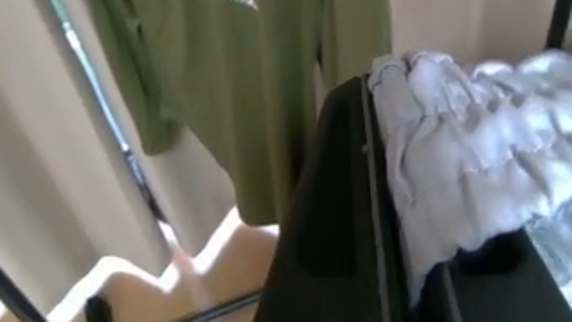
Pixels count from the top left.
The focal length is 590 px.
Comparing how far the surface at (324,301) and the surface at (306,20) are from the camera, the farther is the surface at (306,20).
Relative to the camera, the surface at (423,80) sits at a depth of 11 centimeters.
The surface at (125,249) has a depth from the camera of 110 centimeters.
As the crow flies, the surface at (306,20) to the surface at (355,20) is 4 centimeters.
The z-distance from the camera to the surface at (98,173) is 91 centimeters.
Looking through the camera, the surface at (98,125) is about 83 centimeters away.
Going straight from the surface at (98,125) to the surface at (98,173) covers 11 centimeters.
